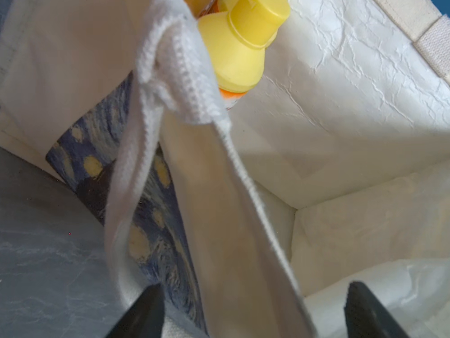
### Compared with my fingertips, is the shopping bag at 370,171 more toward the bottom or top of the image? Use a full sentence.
The shopping bag at 370,171 is closer to the top edge than the fingertips.

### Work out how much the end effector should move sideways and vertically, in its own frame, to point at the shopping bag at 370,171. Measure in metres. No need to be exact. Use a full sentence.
The gripper should go 0.13 metres to the right and 0.11 metres down.

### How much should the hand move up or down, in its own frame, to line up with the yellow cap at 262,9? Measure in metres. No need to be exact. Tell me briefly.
Move the gripper 0.07 metres up.

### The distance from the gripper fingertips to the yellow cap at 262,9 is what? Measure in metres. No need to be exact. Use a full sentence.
The yellow cap at 262,9 is located 0.14 metres from the end effector's fingertips.

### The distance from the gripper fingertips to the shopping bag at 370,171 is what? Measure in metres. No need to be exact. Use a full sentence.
The shopping bag at 370,171 is located 0.28 metres from the end effector's fingertips.

